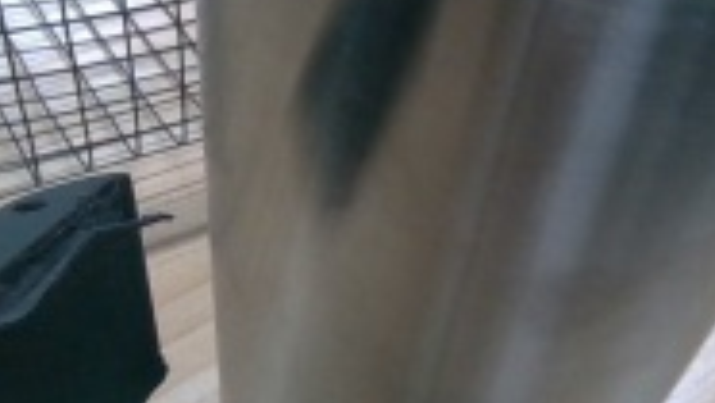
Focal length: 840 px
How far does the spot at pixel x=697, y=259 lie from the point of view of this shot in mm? 94 mm
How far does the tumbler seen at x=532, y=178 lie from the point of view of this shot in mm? 84 mm
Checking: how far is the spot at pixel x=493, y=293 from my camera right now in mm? 97 mm
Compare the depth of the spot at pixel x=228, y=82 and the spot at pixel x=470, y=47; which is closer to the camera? the spot at pixel x=470, y=47
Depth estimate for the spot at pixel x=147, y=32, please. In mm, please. 296 mm
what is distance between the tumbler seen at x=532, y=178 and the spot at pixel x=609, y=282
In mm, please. 19 mm
